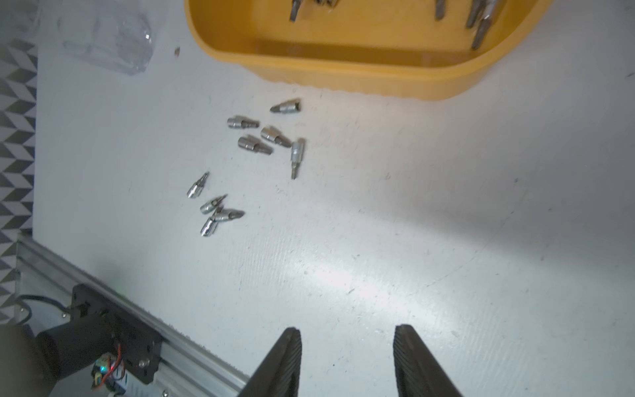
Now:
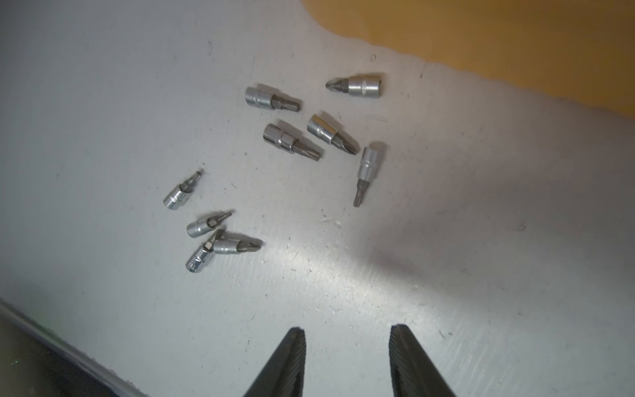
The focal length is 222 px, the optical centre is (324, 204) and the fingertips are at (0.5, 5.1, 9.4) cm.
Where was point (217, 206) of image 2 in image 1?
[218, 193]
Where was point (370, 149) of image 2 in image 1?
[297, 142]
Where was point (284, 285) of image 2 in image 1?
[259, 238]
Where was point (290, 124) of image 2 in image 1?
[254, 136]
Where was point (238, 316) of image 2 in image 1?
[234, 265]
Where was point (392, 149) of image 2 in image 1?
[310, 141]
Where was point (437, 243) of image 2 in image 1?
[342, 196]
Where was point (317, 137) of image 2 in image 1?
[267, 141]
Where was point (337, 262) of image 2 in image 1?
[287, 218]
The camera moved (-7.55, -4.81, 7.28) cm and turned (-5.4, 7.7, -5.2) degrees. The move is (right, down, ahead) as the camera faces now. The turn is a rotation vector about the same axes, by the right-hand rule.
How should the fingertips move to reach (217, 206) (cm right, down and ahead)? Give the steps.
Same point in image 1: (218, 193)
Lens distortion: small
With the camera's turn undone = (218, 193) rotated by (5.4, -7.7, 5.2) degrees = (180, 158)
Parallax in y = 158 - 206 = -48 px
Pixels from centre = 158 - 204 = -46 px
Depth = (focal length * move down - pixels from centre * move ahead) / parallax = (222 * (-4.81) - (-46) * 7.28) / (-48) = (-1067.82 - (-334.88)) / (-48) = -732.94 / (-48) = 15.3 cm
Right of the camera = (x - centre x) * depth / focal length = (217 - 324) * 15.3 / 222 = -7.4 cm
Down from the camera = (y - centre y) * depth / focal length = (206 - 204) * 15.3 / 222 = 0.1 cm
Offset = (right, down, depth) - fingertips = (-7.4, 0.1, 15.3) - (0.5, 5.1, 9.4) = (-7.9, -5.0, 5.9) cm
Between the fingers? no
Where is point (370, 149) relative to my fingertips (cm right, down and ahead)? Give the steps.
Same point in image 1: (297, 142)
Lens distortion: small
With the camera's turn undone = (297, 142) rotated by (5.4, -7.7, 5.2) degrees = (272, 113)
Parallax in x = 272 - 370 = -98 px
Pixels from centre = 272 - 324 = -52 px
Depth = (focal length * move right - pixels from centre * move ahead) / parallax = (222 * (-7.55) - (-52) * 7.28) / (-98) = (-1676.1 - (-378.56)) / (-98) = -1297.54 / (-98) = 13.2 cm
Right of the camera ~ 2.7 cm
Down from the camera ~ -3.1 cm
Offset = (right, down, depth) - fingertips = (2.7, -3.1, 13.2) - (0.5, 5.1, 9.4) = (2.2, -8.2, 3.8) cm
Between the fingers? no
